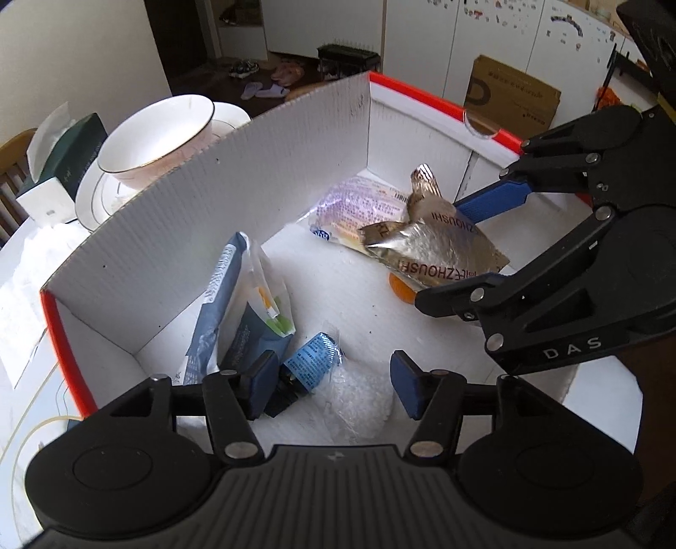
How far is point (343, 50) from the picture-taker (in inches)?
60.90

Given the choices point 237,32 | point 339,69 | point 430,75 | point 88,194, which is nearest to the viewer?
point 88,194

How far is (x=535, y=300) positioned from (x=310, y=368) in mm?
129

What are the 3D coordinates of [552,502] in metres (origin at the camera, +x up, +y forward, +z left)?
(-0.040, 0.036, -0.039)

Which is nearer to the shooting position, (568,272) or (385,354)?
(568,272)

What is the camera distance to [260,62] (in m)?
2.075

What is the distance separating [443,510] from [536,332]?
67mm

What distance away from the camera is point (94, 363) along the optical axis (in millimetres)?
127

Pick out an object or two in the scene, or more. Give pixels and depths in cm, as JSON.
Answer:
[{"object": "box", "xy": [271, 178], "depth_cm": 21.9}, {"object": "bead bag", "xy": [359, 399], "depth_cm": 16.6}]

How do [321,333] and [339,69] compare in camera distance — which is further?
[339,69]

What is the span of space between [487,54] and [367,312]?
5.396 ft

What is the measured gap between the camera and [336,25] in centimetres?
148.6

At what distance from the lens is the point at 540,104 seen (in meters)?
1.050

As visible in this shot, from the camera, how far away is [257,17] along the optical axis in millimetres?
1712

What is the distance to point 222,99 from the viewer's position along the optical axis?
185.2 centimetres

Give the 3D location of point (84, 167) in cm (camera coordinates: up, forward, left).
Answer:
(14.4, 28.6, 31.6)

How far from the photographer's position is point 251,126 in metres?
0.178

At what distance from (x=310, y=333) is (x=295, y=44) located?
2328 mm
